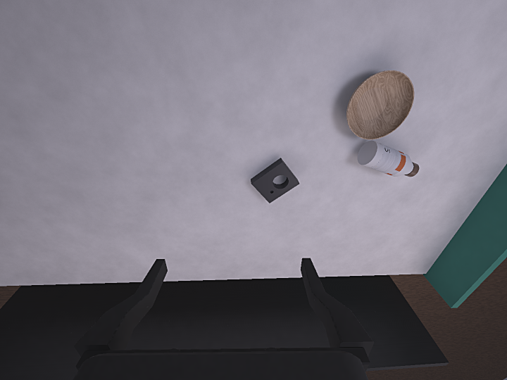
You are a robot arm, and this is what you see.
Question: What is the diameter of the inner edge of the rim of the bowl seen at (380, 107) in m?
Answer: approximately 0.112m

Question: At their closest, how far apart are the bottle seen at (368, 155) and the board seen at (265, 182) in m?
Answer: approximately 0.124m

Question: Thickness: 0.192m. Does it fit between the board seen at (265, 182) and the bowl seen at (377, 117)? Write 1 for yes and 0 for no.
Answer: 0

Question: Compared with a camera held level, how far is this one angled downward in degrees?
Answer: approximately 57°

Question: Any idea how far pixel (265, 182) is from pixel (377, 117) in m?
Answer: approximately 0.247m

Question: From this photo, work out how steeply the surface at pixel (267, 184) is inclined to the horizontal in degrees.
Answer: approximately 0°

